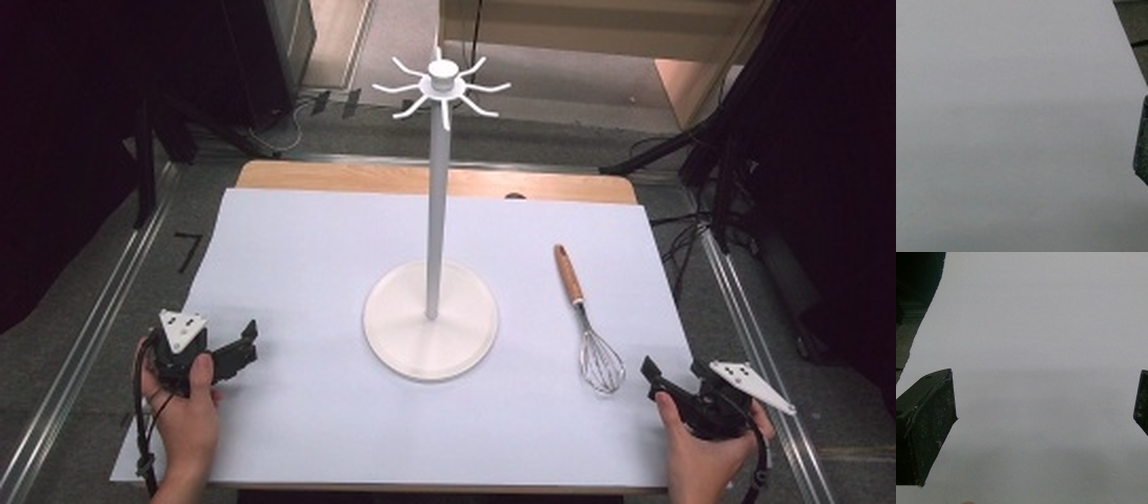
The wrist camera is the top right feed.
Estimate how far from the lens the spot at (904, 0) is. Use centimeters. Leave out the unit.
20.8
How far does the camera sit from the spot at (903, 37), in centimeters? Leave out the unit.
18.5
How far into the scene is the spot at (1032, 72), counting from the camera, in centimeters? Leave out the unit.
16.6
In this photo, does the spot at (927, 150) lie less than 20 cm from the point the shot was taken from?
Yes.
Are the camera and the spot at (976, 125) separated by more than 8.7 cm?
Yes.
